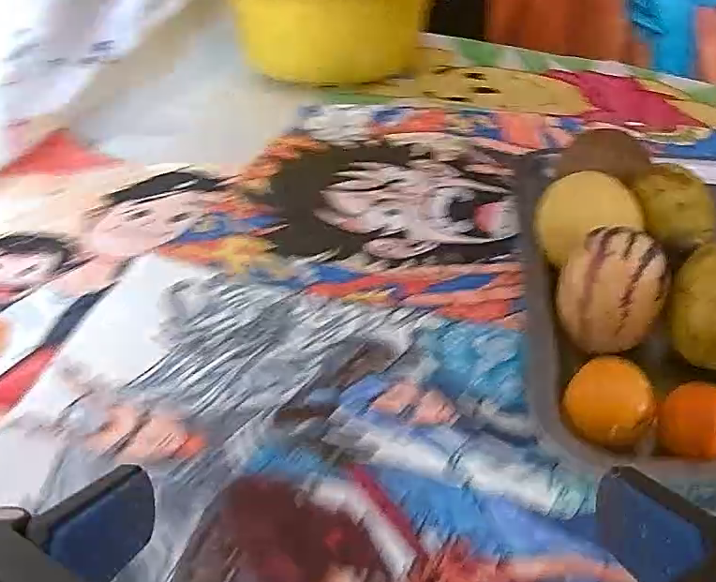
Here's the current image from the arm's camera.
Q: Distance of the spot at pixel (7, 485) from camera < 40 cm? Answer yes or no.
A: Yes
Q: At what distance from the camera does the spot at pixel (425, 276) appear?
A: 35.1 cm
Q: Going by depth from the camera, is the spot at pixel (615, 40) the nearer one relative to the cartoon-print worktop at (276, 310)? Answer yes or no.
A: No
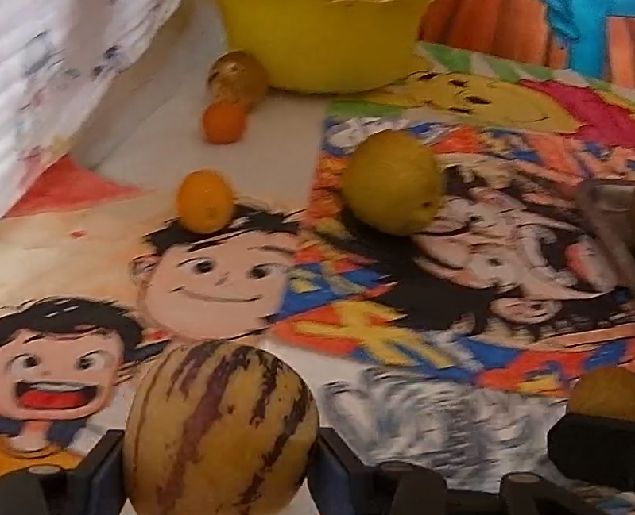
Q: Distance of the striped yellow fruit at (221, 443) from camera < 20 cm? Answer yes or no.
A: Yes
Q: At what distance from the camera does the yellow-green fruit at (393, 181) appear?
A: 29.4 cm
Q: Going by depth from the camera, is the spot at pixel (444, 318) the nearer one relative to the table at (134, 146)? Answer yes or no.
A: Yes
